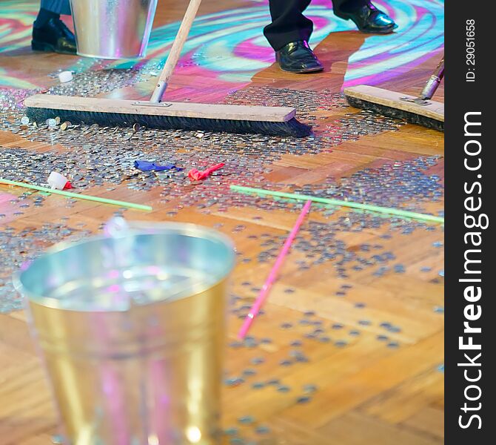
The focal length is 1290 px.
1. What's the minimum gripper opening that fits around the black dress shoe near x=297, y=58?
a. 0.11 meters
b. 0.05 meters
a
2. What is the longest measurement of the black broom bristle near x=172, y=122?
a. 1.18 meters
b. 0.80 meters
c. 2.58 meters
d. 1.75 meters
b
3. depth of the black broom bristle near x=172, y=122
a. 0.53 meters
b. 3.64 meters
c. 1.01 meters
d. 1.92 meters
b
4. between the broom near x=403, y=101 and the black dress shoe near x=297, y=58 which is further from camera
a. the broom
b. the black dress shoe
b
